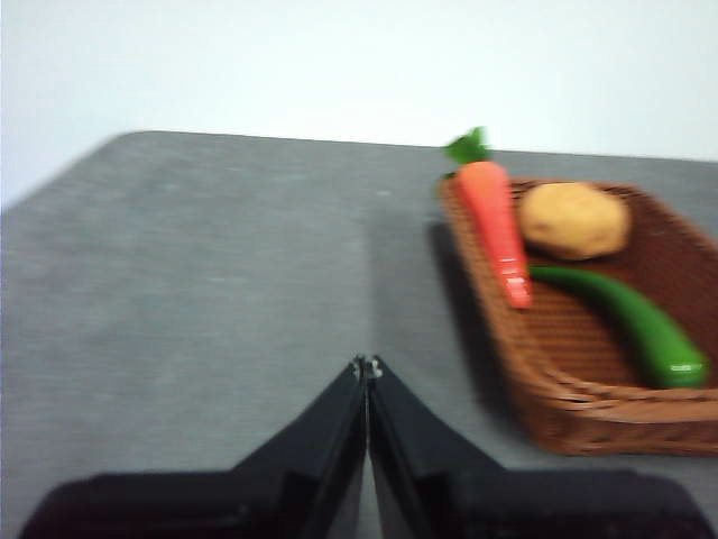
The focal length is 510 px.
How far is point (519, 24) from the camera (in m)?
0.707
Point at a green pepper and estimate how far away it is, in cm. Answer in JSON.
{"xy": [628, 320], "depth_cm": 32.9}
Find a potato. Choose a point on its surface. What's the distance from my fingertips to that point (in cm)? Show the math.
Where the fingertips would meet: pixel (367, 373), depth: about 13.3 cm
Potato: pixel (574, 220), depth: about 42.1 cm
Ahead = object depth - fingertip depth = 42.1 - 13.3 = 28.8 cm
Right of the fingertips: about 17.1 cm
Down from the fingertips: about -6.8 cm
Straight-line distance = sqrt(ahead^2 + right^2 + down^2) = sqrt(28.8^2 + 17.1^2 + (-6.8)^2) = 34.2 cm
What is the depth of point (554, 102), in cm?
76.6
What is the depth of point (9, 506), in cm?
22.7
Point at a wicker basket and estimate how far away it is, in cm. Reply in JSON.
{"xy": [561, 405], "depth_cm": 22.7}
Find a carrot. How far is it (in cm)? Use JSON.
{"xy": [496, 225], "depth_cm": 40.0}
